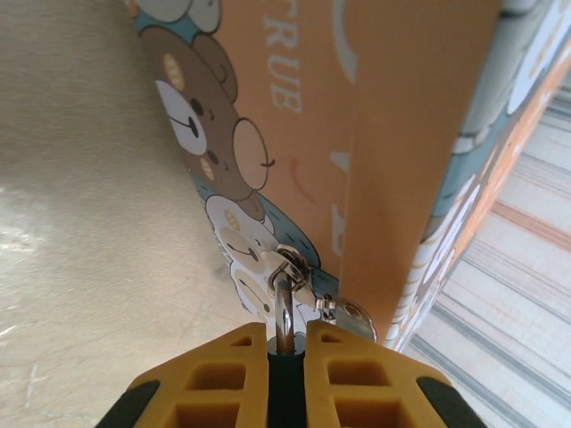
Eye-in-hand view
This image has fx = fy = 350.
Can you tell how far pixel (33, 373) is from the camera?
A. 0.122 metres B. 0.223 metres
A
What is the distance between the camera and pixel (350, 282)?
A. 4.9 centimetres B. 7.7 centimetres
B
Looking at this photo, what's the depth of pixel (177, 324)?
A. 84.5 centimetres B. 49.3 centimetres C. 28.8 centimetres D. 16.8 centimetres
D
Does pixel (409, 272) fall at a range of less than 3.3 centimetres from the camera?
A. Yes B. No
B
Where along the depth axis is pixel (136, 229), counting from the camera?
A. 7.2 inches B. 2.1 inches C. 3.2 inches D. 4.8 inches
D
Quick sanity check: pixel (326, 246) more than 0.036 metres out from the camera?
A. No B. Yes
B
